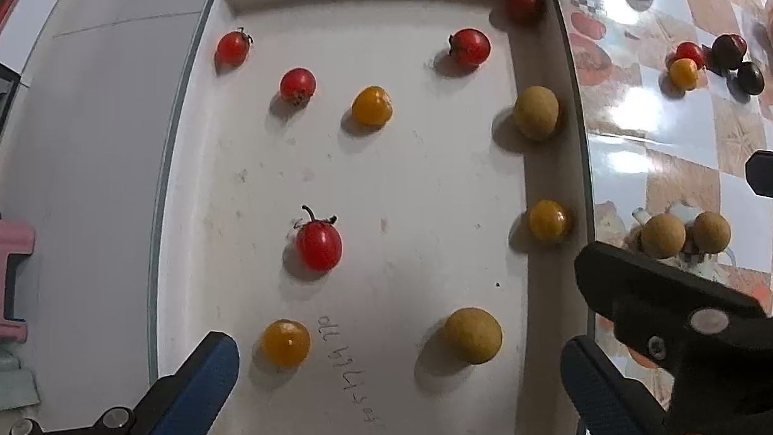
> Compared with panning left, does panning the camera right carry more or less chance of the white tray at column 193, row 147 blocking the middle of the view?
less
> In standard image coordinates, is the x value of the white tray at column 193, row 147 greater than half the image width?
no
> If the longan at column 473, row 336 were pushed directly away from the yellow tomato at column 285, row 344, would it move to the left or right in the image?
right
> If you subtract the horizontal image position of the yellow tomato at column 285, row 344 from that of the longan at column 473, row 336, measured from the left edge, is the result positive?
yes
